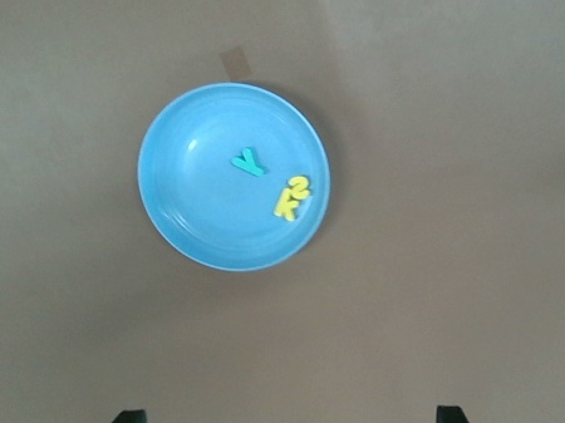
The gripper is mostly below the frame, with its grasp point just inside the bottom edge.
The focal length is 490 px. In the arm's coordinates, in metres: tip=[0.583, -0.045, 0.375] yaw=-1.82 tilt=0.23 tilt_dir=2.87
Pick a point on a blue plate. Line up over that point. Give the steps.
Blue plate: pixel (190, 195)
Where the gripper would land: (316, 181)
Offset right in the picture: about -0.138 m
Offset up in the picture: about -0.013 m
Picture right, in the arm's axes = (cos(yaw), sin(yaw)) = (cos(-1.82), sin(-1.82)) = (-0.247, -0.969)
Picture up, in the arm's axes = (-sin(yaw), cos(yaw)) = (0.969, -0.247)
Move = offset right * picture right + offset up * picture up = -0.138 * (-0.247, -0.969) + (-0.013) * (0.969, -0.247) = (0.021, 0.137) m
New position = tip + move = (0.583, -0.045) + (0.021, 0.137) = (0.604, 0.092) m
Length of the move = sqrt(0.021^2 + 0.137^2) = 0.139 m
Lined up to begin with (within 0.02 m)? 0.139 >= 0.02, so no
